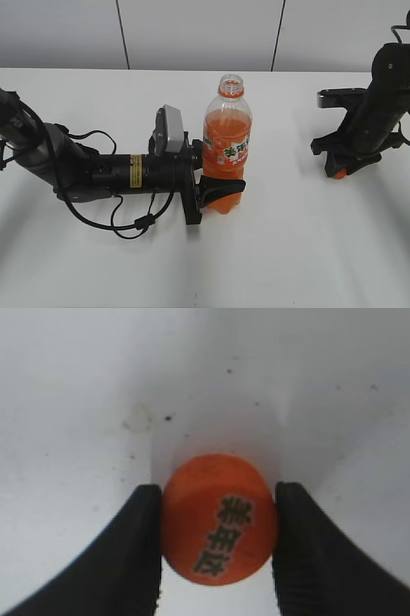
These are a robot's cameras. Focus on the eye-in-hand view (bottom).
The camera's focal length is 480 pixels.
- distance from camera to the spot at pixel (145, 330): 10.7 centimeters
- depth of the spot at pixel (281, 398): 11.5 centimeters
- lens-to-cap at (220, 519) distance: 10.8 centimeters
- camera-to-spot at pixel (111, 529) distance: 9.6 centimeters
- the spot at pixel (61, 356) distance from viewpoint: 11.0 centimeters
- 3D distance between the spot at pixel (281, 398) and the cap at (220, 519): 3.3 centimeters
